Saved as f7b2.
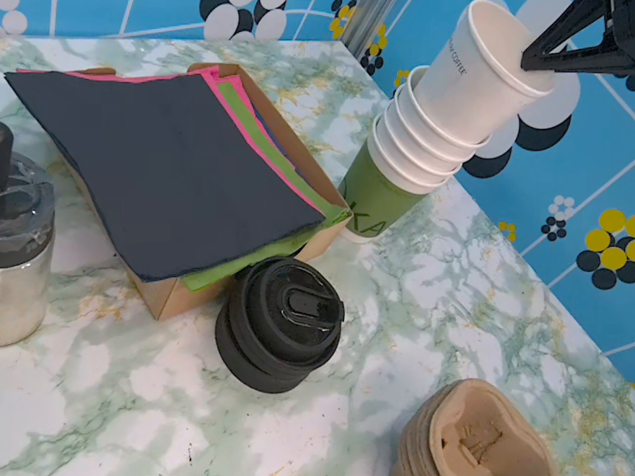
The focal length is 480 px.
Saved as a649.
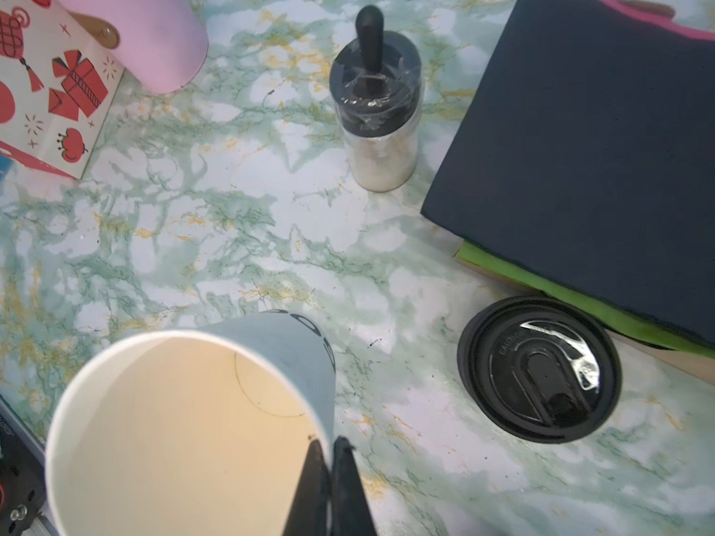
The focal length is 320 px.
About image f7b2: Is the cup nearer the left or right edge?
Right

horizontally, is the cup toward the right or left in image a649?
Left

